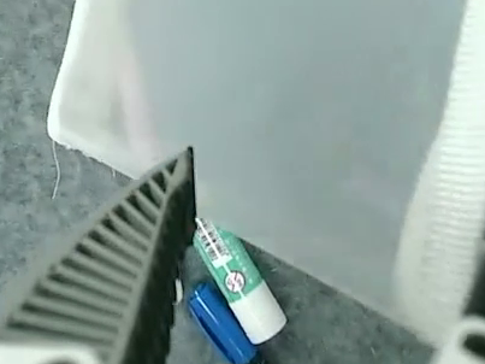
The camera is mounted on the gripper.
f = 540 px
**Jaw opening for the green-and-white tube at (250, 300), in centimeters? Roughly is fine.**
approx. 2 cm

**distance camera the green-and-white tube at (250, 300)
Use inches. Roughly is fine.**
approx. 10 in

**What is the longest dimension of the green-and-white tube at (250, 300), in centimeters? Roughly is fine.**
approx. 6 cm

